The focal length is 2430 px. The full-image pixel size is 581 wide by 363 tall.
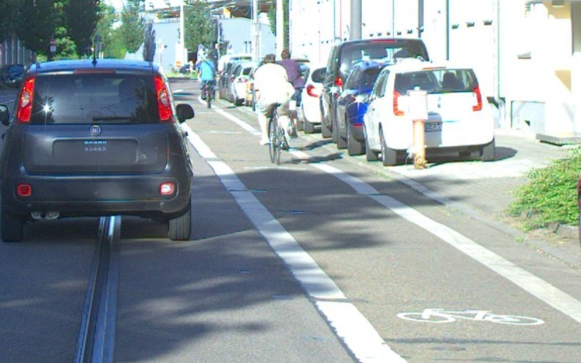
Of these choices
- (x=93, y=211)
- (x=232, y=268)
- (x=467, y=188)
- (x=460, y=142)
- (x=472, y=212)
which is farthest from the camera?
(x=460, y=142)

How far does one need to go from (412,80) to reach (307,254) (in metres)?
16.5

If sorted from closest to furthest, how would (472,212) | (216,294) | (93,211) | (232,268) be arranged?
1. (216,294)
2. (232,268)
3. (93,211)
4. (472,212)

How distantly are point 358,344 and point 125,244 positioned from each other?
729 centimetres

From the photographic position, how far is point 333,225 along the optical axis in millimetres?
21997

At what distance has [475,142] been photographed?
1374 inches

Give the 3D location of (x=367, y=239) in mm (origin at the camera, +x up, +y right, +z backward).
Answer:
(-481, 646, -20354)

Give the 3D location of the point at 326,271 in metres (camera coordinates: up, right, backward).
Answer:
(-0.64, 0.25, -17.31)

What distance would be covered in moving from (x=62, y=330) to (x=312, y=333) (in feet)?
4.53

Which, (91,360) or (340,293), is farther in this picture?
(340,293)

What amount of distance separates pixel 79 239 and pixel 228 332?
6439 mm

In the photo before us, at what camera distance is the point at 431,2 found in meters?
63.8

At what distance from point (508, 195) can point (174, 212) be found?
7817 millimetres

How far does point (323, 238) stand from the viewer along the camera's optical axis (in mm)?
20448

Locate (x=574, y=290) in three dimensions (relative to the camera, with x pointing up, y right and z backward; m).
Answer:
(-0.73, 1.93, -16.75)

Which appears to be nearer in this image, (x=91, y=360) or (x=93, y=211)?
(x=91, y=360)

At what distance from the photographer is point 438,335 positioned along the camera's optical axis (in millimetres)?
13712

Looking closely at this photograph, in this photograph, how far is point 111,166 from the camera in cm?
1930

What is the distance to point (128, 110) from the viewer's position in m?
19.4

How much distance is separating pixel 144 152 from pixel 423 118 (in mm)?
15604

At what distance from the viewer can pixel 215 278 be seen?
53.9 ft

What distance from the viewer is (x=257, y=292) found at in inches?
615

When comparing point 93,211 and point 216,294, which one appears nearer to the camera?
point 216,294
